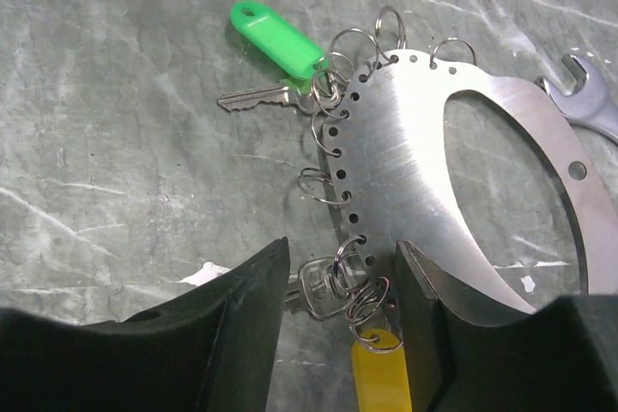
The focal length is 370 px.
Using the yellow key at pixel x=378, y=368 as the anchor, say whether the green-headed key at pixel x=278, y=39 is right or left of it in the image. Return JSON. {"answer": "left"}
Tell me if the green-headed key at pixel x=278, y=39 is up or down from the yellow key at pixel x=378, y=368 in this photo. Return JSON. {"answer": "up"}
